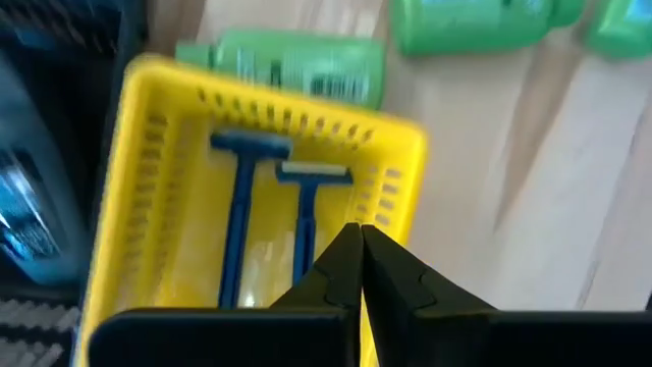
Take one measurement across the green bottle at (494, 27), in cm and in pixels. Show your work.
True span: about 8.7 cm
Endpoints: (392, 27), (552, 27)
Apparent span = 552 - 392 = 160 px
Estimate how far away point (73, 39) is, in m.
0.137
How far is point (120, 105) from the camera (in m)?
0.127
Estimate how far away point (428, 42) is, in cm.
16.5
